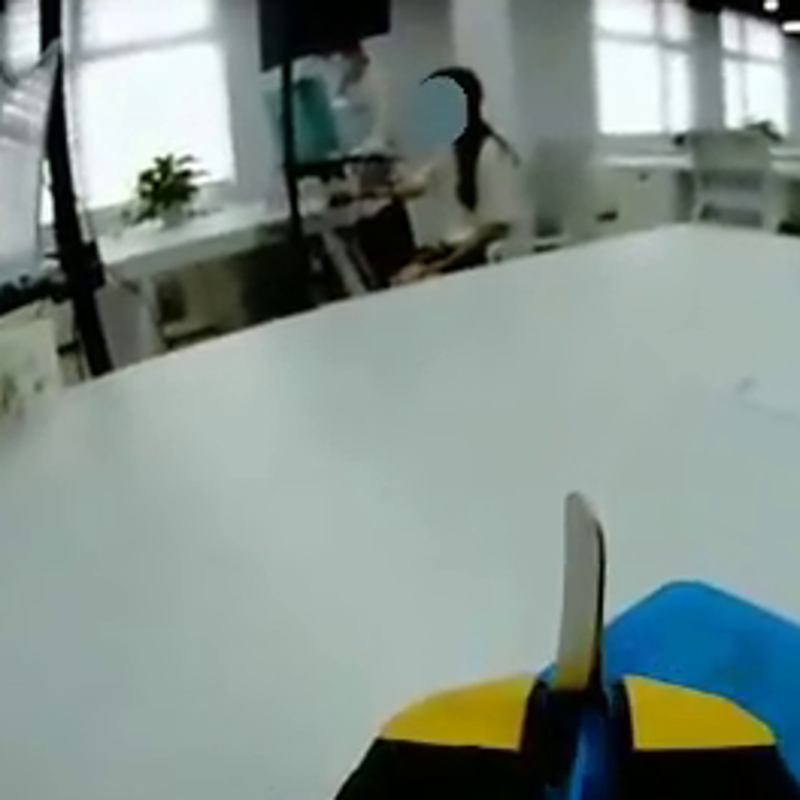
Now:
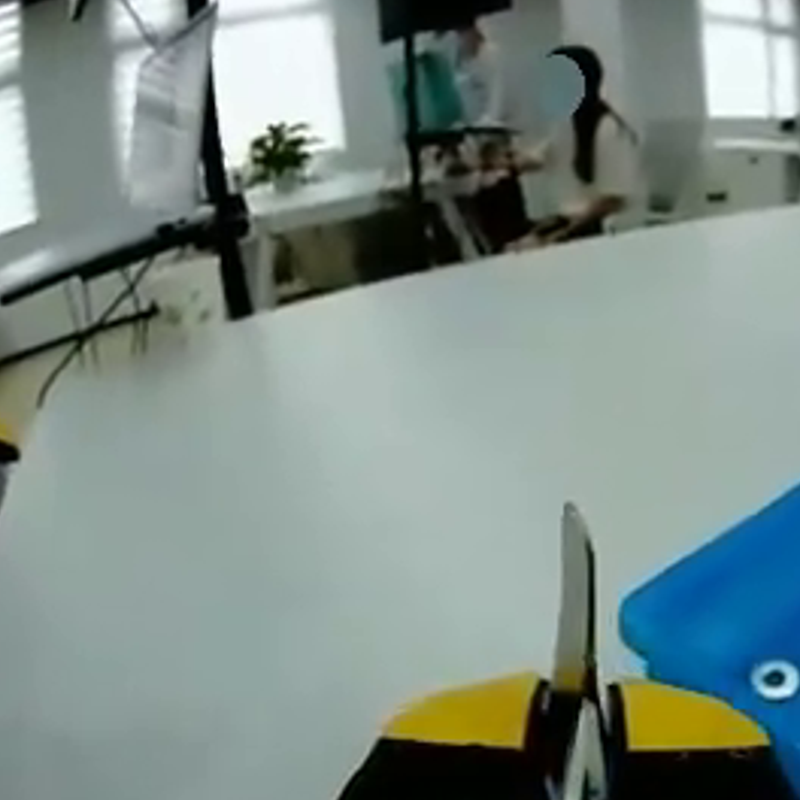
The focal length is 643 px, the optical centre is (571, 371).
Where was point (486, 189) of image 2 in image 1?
[366, 219]
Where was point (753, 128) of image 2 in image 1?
[644, 145]
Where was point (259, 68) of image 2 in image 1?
[146, 99]
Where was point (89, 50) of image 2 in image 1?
out of view
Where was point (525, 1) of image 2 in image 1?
[405, 24]
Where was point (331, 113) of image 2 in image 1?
[221, 143]
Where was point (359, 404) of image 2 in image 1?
[168, 489]
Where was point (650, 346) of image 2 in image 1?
[482, 408]
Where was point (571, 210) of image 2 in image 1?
[455, 238]
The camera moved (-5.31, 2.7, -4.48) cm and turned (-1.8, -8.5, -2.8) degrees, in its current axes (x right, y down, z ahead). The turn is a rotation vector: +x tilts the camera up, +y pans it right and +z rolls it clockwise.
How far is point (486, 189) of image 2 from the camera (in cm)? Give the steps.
Match in image 1: (366, 219)
Lens distortion: too large to triangulate
Depth by eye ≈ 237.6 cm
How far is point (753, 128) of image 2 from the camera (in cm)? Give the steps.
Match in image 1: (644, 145)
Lens distortion: too large to triangulate
Depth by eye ≈ 532.4 cm
